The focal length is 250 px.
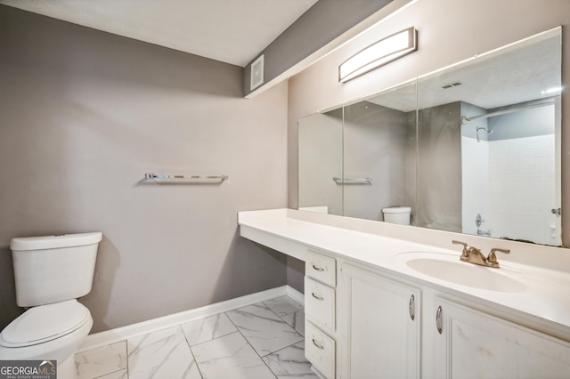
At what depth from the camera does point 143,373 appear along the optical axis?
158 centimetres

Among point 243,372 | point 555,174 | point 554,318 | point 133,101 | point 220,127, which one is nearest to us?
point 554,318

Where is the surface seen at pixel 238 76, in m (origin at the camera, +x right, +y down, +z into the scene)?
(-0.45, -1.07, 2.39)

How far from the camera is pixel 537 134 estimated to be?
113cm

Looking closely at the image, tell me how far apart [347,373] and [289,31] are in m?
2.12

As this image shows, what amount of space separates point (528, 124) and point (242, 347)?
2.15 metres

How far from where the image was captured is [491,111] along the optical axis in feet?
4.22

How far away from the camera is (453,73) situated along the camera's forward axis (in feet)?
4.59

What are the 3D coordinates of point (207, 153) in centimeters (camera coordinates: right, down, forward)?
(-69, -32, 225)

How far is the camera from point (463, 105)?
140 centimetres

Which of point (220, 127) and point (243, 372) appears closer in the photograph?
point (243, 372)

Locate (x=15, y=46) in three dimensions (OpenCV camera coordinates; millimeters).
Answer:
(-1730, -918, 1610)

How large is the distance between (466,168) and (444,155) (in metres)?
0.14

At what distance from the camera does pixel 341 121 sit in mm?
2176

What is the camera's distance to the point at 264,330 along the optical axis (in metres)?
2.04

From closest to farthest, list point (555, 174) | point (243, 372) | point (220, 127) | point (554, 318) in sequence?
point (554, 318), point (555, 174), point (243, 372), point (220, 127)

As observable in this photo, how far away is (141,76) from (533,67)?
244cm

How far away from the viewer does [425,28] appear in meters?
1.47

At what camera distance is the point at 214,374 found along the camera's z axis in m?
1.57

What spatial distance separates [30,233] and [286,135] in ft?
7.15

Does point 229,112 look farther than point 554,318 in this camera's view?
Yes

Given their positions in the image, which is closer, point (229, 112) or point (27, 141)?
point (27, 141)

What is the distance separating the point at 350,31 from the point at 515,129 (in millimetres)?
935
